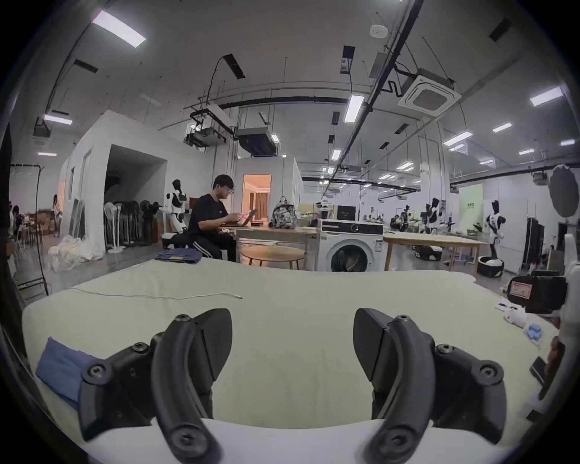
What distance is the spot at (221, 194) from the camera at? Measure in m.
1.720 m
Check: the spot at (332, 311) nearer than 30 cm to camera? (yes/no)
no
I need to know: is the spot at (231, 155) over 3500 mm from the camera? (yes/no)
yes
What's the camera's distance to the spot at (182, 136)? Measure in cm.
473.8 cm
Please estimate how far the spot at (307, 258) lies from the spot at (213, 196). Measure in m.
1.219 m
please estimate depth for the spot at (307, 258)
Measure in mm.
1822 mm
